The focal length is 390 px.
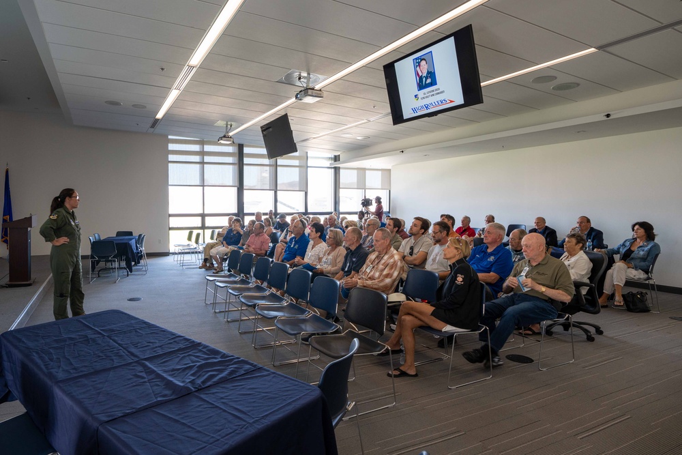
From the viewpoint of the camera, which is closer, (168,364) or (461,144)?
(168,364)

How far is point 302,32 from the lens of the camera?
4.44m

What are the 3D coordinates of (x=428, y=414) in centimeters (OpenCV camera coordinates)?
(67, 142, 295)

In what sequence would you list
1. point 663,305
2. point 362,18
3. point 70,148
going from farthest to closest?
point 70,148 > point 663,305 > point 362,18

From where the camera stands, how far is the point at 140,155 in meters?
11.5

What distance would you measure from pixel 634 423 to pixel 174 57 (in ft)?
20.5

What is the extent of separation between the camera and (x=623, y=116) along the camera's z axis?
6223 millimetres

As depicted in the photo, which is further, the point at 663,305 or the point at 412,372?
the point at 663,305

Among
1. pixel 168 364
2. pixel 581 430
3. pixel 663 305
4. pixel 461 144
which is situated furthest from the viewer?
pixel 461 144

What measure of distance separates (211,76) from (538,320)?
5565 mm

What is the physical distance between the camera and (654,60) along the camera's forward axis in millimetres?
5090

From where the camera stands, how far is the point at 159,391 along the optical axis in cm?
167

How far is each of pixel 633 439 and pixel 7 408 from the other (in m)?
4.55

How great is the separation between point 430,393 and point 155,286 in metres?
6.17

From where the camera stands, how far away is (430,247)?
546 cm

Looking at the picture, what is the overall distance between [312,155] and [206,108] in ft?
21.2

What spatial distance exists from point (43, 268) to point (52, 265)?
16.4 ft

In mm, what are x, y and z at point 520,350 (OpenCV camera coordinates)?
(2006, 1378, 4332)

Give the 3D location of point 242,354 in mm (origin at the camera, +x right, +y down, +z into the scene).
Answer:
(-1050, 1351, 4133)

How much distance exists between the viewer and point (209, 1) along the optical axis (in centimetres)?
379

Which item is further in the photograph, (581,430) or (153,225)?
(153,225)

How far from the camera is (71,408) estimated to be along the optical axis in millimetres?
1552

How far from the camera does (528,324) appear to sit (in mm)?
3852
